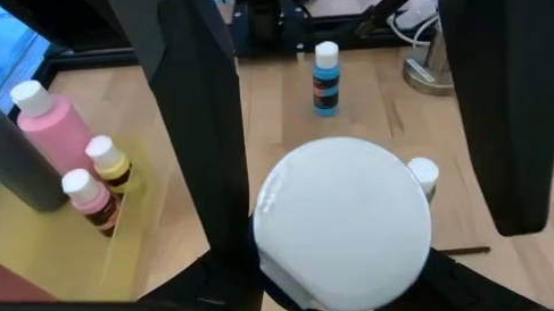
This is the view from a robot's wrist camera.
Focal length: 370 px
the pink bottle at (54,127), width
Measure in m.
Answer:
0.049 metres
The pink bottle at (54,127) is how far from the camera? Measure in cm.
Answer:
34.1 centimetres
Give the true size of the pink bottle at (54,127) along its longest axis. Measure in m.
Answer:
0.097 metres
